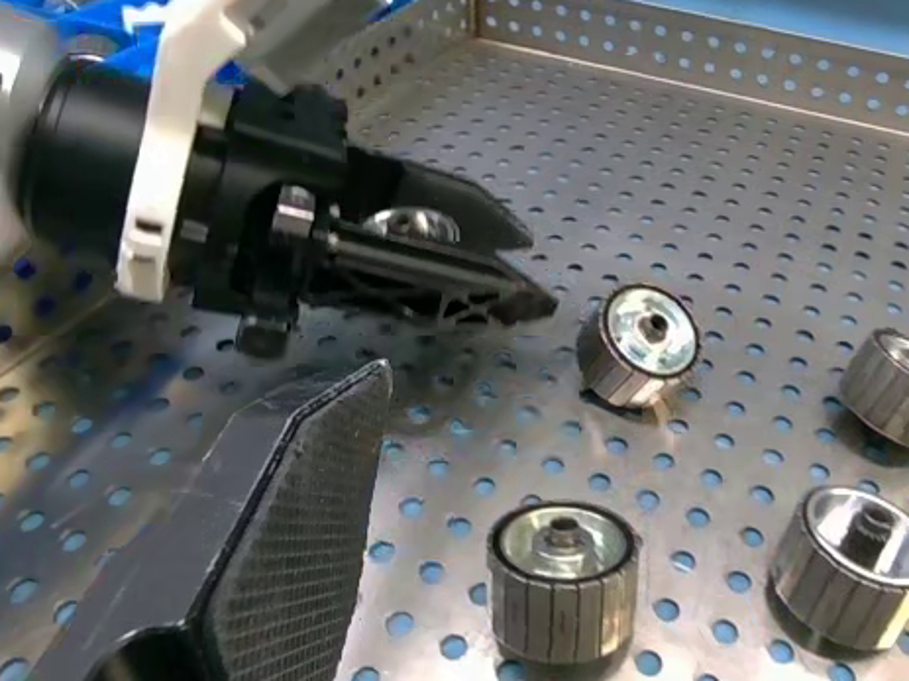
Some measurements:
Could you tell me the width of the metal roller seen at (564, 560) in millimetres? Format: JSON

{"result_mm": 34}

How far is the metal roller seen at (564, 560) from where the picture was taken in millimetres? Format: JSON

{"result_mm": 181}

